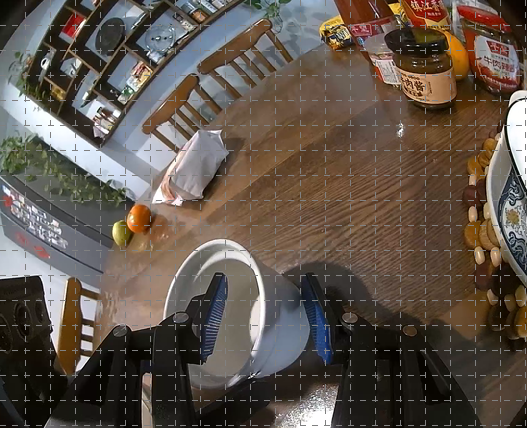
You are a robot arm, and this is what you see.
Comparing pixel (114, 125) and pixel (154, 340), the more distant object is pixel (114, 125).
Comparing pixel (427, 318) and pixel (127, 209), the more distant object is pixel (127, 209).
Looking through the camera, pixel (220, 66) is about 92.0 centimeters away.
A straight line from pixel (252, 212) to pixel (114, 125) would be 132.1 centimeters long.
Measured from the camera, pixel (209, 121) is 118.3 centimeters away.
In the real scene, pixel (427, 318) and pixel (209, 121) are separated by 134.0 centimeters, point to point.
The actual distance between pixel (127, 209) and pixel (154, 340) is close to 158.3 centimeters.
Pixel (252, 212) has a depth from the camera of 20.9 centimeters.
